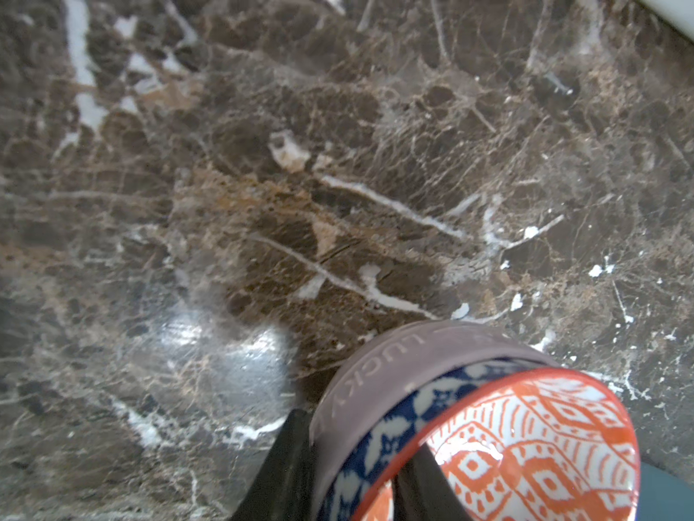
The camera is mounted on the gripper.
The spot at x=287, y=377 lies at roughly 5.6 in from the camera.
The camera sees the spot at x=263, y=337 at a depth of 5.3 in.
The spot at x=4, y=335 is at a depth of 4.2 in.
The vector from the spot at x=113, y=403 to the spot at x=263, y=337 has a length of 2.6 in.
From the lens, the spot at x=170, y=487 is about 5.4 in away.
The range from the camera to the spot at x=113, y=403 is 4.8 in.
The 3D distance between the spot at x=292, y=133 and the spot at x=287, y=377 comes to 4.1 in.
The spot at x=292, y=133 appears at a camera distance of 4.7 in.
